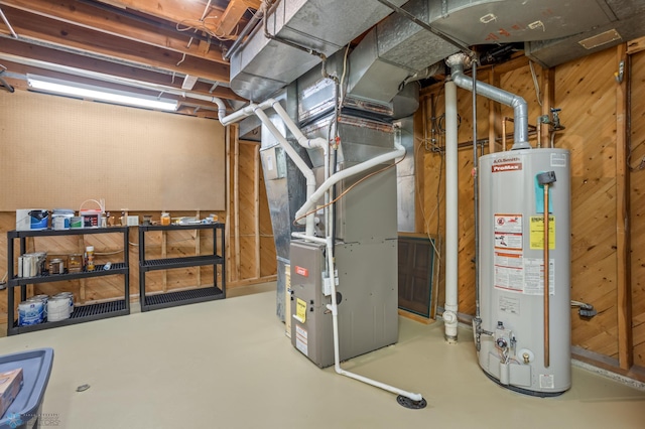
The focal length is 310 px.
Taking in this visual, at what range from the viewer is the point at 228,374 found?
2348 mm

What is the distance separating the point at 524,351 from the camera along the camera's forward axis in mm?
2064

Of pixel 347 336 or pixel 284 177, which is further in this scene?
pixel 284 177

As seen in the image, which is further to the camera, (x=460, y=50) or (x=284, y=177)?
(x=284, y=177)

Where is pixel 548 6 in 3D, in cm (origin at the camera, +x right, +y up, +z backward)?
(123, 113, -166)

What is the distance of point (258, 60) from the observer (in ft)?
8.20

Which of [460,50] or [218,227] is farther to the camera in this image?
[218,227]

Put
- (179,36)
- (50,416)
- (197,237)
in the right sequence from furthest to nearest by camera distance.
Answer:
(197,237), (179,36), (50,416)

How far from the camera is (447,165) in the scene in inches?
114

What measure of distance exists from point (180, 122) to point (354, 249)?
3468 millimetres

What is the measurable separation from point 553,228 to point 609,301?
889 mm

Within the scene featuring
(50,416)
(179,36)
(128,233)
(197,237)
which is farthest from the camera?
(197,237)

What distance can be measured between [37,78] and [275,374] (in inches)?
148

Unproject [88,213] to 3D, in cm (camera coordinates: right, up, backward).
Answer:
(-279, 1, -364)

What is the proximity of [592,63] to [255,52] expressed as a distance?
2.62 m

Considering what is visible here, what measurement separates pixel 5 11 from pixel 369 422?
13.2ft

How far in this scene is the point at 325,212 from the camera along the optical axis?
2514mm

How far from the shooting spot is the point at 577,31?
1.93 meters

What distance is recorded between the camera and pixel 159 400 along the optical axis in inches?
80.0

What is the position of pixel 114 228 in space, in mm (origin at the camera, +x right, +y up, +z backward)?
(-2512, -164, -3689)

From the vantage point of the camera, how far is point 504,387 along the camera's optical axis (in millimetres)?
2133

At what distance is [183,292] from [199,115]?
105 inches

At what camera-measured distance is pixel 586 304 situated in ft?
7.84
